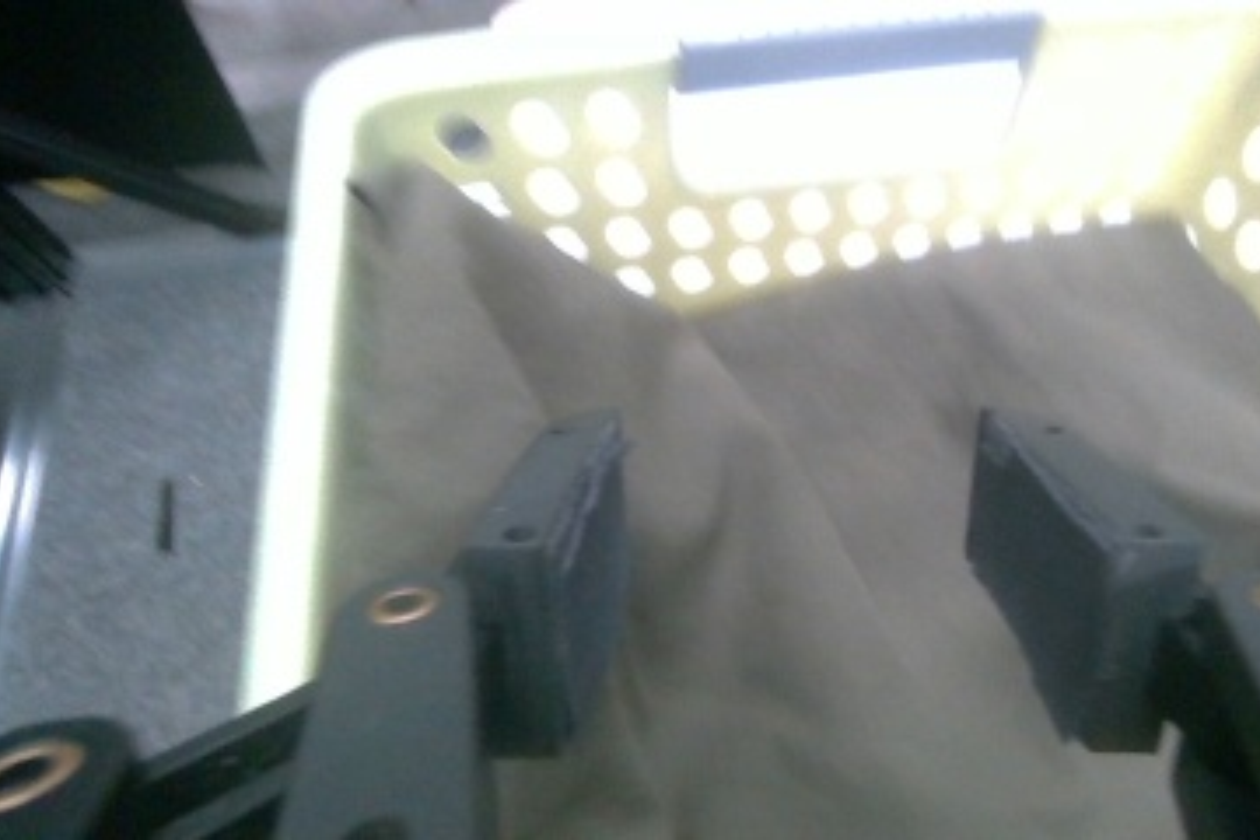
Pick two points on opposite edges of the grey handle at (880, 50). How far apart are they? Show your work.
Physical size: about 7.7 cm
Endpoints: (679, 70), (1038, 35)
Apparent size = sqrt((1038 - 679)^2 + (70 - 35)^2) = 361 px
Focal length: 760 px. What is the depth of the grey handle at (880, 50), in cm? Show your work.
Distance from the camera = focal length * physical size / apparent size = 760 * 7.7 / 361 = 16.2 cm
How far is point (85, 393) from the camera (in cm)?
94.6
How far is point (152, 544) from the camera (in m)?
0.86
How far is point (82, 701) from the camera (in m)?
0.77
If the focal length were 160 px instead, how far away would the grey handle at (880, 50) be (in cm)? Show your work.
Distance from the camera = focal length * physical size / apparent size = 160 * 7.7 / 361 = 3.4 cm
